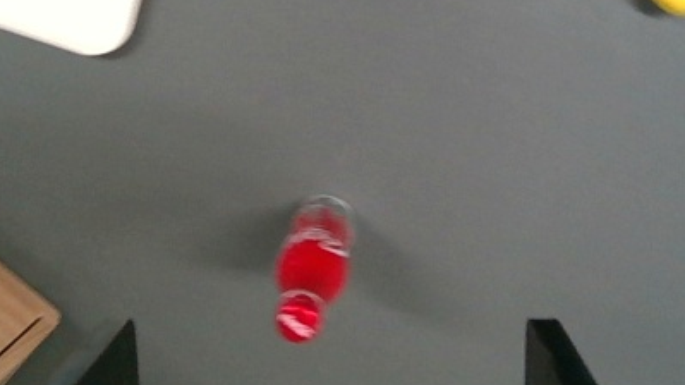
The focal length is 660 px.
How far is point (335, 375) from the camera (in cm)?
63.1
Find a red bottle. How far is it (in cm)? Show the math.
Location: (313, 260)
Edge pixels: (276, 263), (348, 274)
Size in pixels = √((348 - 276)² + (274 - 263)²) = 73 px
Physical size ≈ 5.3 cm
Depth = focal length × physical size / size in pixels = 660 × 5.3 / 73 = 47.9 cm
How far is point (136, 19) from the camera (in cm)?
57.2
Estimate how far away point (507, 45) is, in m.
0.574
